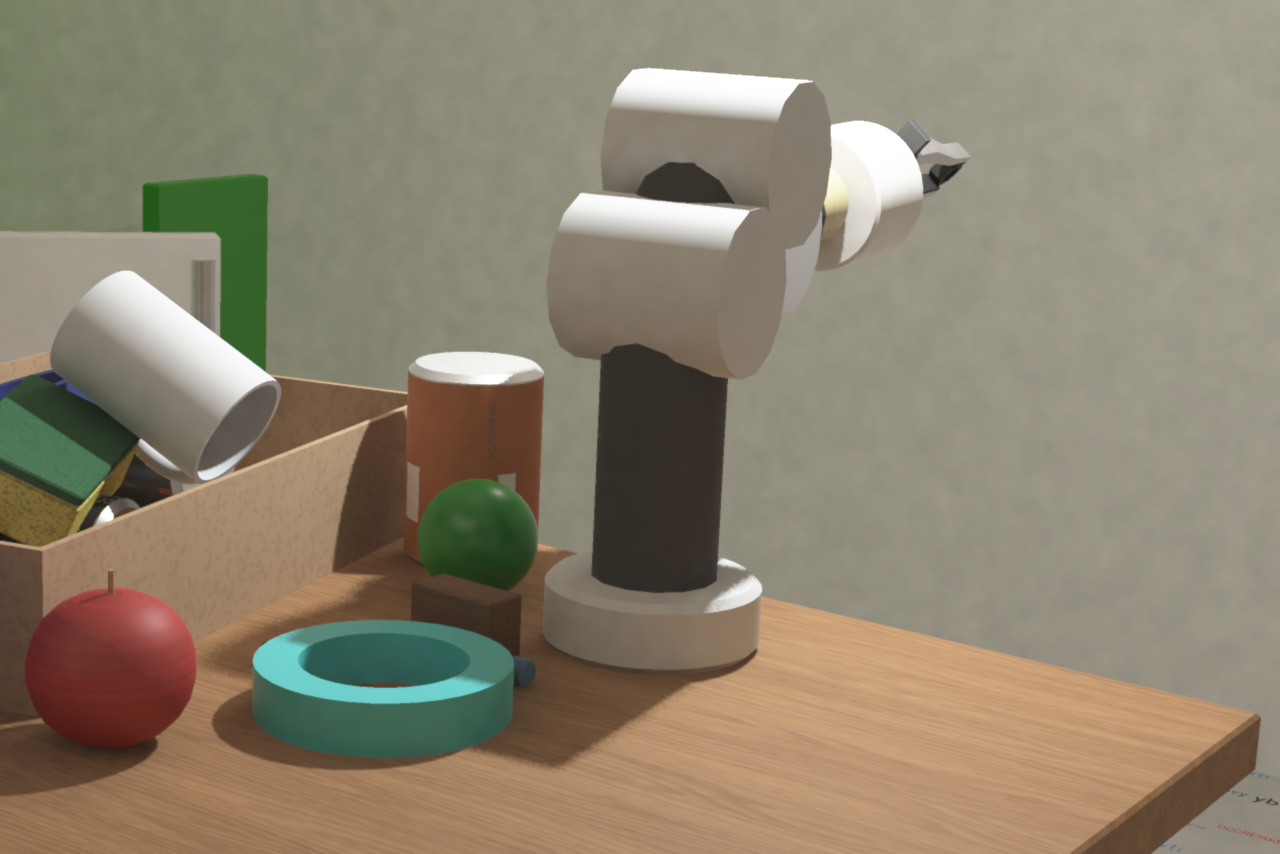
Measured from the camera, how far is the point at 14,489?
1066mm

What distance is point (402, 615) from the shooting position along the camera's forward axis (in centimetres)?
113.2

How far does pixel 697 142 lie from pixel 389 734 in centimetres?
32.1

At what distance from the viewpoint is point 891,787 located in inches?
36.69

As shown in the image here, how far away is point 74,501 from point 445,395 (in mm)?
212

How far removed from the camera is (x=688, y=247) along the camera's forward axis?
102.5 cm

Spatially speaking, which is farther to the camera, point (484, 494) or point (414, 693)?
point (484, 494)

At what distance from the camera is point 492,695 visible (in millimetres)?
962

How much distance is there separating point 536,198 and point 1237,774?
295.4 centimetres

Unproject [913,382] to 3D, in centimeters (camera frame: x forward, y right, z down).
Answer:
(361.3, 44.3, -7.2)

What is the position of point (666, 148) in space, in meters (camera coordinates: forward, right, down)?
(1.069, 0.013, -0.133)

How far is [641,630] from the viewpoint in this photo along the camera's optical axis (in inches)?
41.36

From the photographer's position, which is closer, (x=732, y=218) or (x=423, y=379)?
(x=732, y=218)

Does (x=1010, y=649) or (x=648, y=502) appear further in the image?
(x=1010, y=649)

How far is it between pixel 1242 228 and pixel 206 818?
270.9cm

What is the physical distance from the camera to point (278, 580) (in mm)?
1145

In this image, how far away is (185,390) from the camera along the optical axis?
3.634 feet

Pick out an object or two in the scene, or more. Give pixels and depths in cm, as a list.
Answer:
- mug (164, 379): 111.0 cm
- ball (478, 534): 113.0 cm
